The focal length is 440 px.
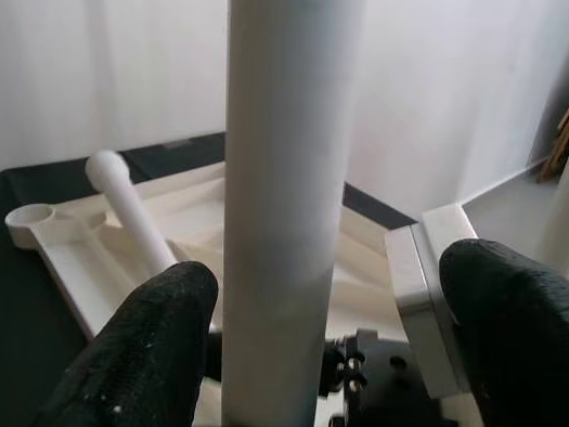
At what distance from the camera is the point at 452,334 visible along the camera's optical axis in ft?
0.339

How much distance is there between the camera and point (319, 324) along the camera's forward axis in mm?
107

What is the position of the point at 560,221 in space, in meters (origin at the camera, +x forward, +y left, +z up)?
(0.342, -0.220, -0.006)

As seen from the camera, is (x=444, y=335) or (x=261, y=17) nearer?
(x=261, y=17)

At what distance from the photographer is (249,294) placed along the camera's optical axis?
101mm

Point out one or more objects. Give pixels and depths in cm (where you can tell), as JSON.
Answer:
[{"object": "loose leg", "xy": [131, 209]}, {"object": "empty socket", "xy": [34, 222], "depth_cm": 52.2}]

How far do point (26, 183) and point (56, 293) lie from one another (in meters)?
0.316

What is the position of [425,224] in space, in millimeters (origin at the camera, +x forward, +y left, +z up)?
(133, -43, -4)

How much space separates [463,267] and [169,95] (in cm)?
82.6

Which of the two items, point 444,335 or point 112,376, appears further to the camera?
point 444,335

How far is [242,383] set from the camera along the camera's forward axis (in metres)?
0.114

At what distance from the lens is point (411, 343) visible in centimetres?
11.1

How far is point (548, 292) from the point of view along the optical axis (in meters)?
0.068

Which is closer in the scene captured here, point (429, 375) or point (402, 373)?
point (429, 375)

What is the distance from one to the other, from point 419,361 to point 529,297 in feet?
0.155

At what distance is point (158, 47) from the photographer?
0.789 metres

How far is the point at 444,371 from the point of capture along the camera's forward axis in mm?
107

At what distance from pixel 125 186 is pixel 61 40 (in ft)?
1.578
